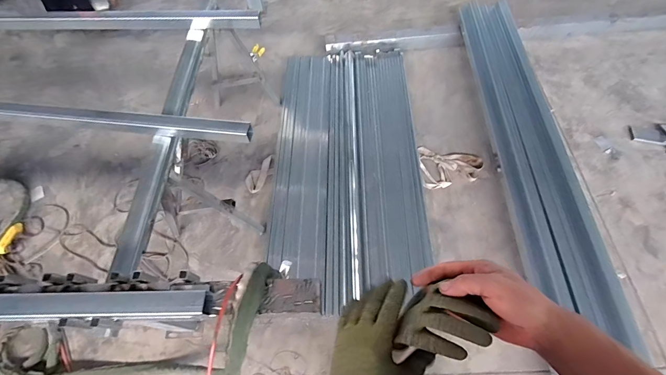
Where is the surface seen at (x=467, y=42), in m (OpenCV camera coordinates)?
(0.844, -0.910, 2.003)

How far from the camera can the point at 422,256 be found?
1.493 metres

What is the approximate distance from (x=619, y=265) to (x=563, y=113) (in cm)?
91.1

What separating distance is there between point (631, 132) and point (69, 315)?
2.628 m

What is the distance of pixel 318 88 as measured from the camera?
206.7 centimetres

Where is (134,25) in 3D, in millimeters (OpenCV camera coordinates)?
(-1221, -996, 1958)

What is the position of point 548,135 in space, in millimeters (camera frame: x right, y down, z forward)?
(1073, -259, 1586)

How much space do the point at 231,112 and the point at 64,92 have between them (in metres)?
1.223

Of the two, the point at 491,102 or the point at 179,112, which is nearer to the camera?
the point at 179,112

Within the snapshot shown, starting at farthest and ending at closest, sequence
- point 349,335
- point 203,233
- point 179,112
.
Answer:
1. point 203,233
2. point 179,112
3. point 349,335

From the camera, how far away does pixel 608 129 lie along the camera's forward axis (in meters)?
1.829

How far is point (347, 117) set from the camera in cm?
195.4

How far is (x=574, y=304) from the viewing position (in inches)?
49.41

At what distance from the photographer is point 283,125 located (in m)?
1.957

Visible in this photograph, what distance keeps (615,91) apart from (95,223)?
3.099 m

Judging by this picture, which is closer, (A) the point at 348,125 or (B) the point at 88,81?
(A) the point at 348,125

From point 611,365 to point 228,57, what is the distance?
2.279m

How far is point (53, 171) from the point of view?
1.828 meters

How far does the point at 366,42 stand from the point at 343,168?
946 mm

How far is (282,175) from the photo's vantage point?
178.7cm

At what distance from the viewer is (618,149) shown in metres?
1.807

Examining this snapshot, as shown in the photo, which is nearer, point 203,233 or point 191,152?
point 203,233

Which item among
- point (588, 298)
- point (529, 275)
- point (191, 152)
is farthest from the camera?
point (191, 152)
